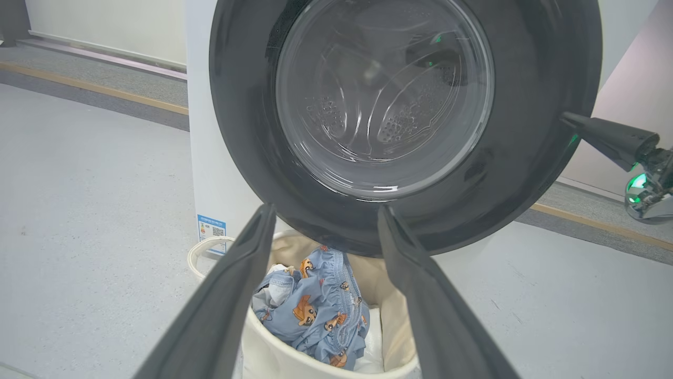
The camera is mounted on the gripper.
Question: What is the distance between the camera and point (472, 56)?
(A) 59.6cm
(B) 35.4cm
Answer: (B)

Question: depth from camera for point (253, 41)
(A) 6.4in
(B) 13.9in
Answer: (B)

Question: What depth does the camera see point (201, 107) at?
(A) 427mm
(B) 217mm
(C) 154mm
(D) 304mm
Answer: (A)

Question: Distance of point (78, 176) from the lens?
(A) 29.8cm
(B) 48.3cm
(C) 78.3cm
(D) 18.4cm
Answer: (C)

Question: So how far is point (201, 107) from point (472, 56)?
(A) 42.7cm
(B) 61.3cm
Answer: (A)

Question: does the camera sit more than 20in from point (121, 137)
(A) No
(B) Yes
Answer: (B)

